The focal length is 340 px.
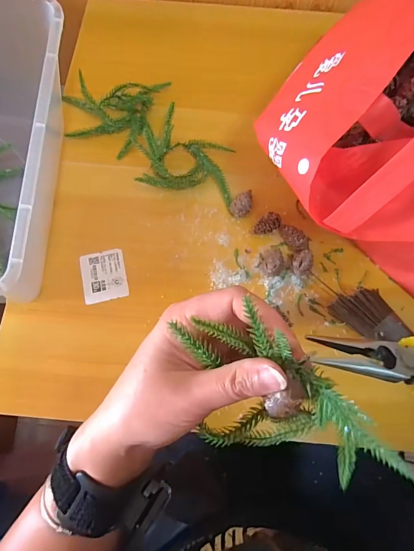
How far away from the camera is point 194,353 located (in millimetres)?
179

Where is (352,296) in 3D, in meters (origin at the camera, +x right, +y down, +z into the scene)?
(0.154, 0.022, 0.355)

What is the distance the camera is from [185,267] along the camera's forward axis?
0.384 meters

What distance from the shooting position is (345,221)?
0.275 m

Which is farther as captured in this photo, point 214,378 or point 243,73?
point 243,73

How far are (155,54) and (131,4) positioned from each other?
7.9 cm

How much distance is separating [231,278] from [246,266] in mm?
23

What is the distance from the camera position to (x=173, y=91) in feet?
1.664

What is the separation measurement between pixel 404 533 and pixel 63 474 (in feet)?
1.279

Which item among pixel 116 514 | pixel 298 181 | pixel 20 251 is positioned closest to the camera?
pixel 116 514

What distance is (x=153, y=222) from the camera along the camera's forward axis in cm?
40.0

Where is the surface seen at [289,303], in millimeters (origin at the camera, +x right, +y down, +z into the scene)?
(92, 31, 373)

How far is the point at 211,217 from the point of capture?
0.404m

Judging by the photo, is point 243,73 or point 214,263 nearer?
point 214,263

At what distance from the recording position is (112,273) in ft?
1.256

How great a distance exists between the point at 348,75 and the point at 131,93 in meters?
0.287

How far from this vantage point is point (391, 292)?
37.9cm

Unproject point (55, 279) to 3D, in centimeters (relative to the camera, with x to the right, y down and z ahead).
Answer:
(-17.1, 0.4, 37.9)

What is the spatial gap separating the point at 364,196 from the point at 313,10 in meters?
0.428

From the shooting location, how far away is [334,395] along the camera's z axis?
16.1cm

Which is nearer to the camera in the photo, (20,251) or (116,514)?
(116,514)

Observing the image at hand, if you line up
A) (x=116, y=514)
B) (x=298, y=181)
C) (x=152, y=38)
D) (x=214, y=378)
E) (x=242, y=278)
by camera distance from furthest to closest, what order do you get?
(x=152, y=38) > (x=242, y=278) > (x=298, y=181) > (x=116, y=514) > (x=214, y=378)

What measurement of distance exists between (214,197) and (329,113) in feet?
0.571
